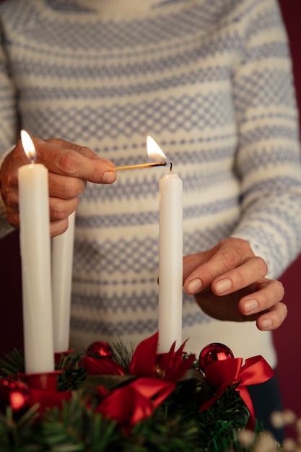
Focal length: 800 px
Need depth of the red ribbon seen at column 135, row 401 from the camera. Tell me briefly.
Roughly 24.9 in from the viewpoint.

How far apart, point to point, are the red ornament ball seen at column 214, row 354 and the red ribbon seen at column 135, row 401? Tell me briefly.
Approximately 5.3 in.

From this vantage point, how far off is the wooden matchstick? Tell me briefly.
About 27.2 in.

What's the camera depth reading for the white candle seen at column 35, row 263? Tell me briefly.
Approximately 25.0 in.

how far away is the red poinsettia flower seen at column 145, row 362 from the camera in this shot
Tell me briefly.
The red poinsettia flower seen at column 145, row 362 sits about 27.2 in away.

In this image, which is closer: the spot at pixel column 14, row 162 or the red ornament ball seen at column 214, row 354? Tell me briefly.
Looks like the red ornament ball seen at column 214, row 354.

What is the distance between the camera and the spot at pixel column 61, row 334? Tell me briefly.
Somewhere near 32.2 in.

